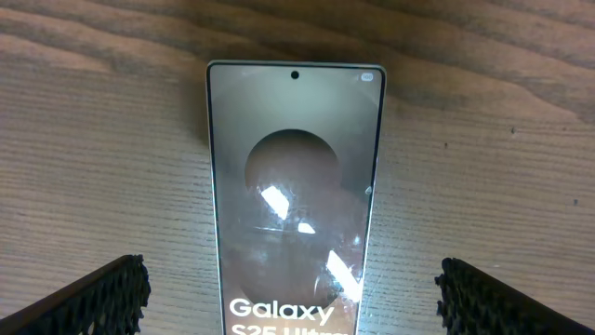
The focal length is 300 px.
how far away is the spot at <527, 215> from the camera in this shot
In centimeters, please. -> about 15.8 centimeters
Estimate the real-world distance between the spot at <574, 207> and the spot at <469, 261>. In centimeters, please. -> about 5.9 centimeters
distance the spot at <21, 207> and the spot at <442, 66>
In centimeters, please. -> about 22.5 centimeters
